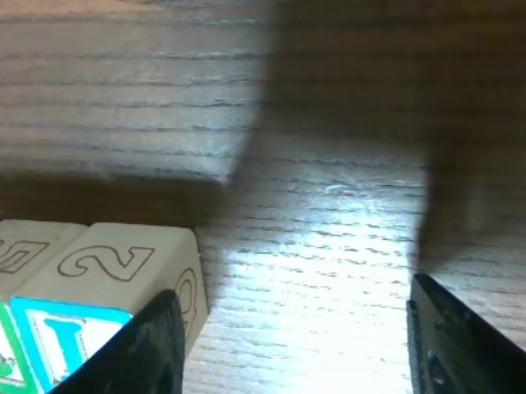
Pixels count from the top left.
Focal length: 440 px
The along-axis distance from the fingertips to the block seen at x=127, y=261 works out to 0.9 cm.
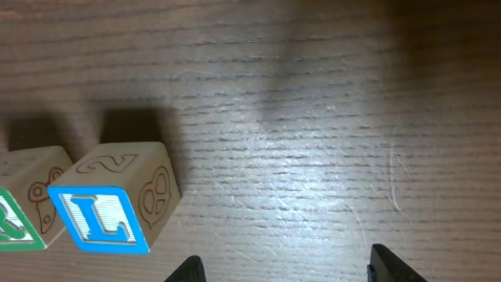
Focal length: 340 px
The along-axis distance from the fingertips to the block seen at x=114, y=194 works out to 2.2 cm.
